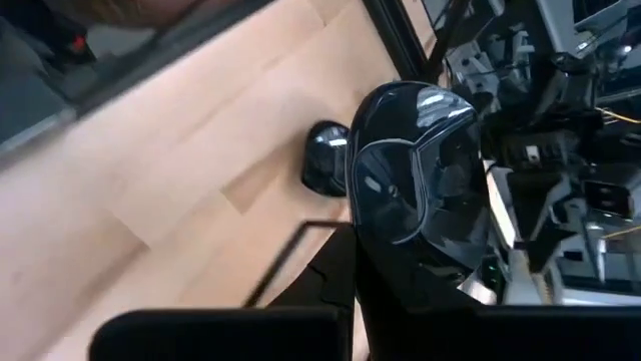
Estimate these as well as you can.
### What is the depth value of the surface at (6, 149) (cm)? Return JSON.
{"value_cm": 18.1}

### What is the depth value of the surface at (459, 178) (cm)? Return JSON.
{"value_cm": 13.5}

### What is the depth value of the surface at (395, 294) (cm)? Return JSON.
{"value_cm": 6.2}

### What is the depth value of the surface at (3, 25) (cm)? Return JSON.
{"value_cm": 19.0}

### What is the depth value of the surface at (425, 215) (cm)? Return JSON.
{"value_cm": 12.5}

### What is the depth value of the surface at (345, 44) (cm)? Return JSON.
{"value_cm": 41.4}

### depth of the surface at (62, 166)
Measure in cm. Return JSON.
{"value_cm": 19.8}

